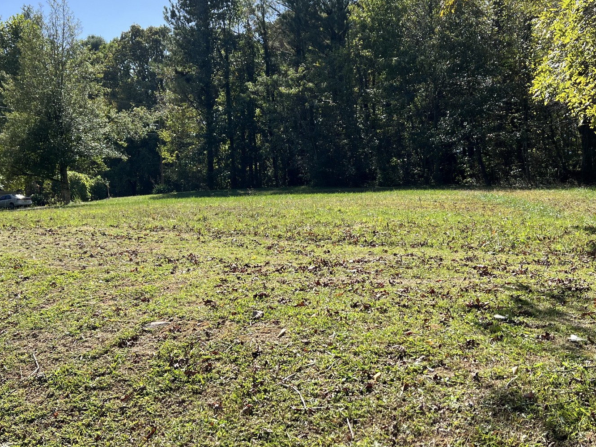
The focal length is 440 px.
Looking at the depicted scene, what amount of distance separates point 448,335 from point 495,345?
1.39ft

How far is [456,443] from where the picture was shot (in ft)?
9.99

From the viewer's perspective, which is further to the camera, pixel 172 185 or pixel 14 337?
pixel 172 185

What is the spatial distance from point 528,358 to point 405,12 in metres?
26.6

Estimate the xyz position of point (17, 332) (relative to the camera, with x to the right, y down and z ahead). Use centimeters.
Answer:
(-316, 121, 505)

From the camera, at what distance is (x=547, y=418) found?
3.22 metres

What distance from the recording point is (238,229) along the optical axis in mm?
10407

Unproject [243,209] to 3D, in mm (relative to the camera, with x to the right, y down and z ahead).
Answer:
(-1739, -491, 13903)

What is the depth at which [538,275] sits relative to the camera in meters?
6.11

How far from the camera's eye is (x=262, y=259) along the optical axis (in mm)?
7503

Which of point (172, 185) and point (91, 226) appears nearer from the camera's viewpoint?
point (91, 226)

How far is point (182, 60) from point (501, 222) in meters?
29.4

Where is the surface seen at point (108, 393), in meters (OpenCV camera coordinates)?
(-1.63, 1.44, 3.89)

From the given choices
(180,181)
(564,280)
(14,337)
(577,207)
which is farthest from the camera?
(180,181)

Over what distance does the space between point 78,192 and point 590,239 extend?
32029 millimetres

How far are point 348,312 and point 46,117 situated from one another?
23.4m

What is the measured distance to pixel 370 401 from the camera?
3.53m

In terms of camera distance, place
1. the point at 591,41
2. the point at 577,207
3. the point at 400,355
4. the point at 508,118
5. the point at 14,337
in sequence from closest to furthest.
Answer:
the point at 400,355 → the point at 14,337 → the point at 591,41 → the point at 577,207 → the point at 508,118

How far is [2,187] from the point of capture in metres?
26.6

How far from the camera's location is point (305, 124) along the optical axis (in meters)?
29.2

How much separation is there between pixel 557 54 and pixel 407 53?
18.7 m

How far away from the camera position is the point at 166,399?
375cm

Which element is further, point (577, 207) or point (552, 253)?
point (577, 207)
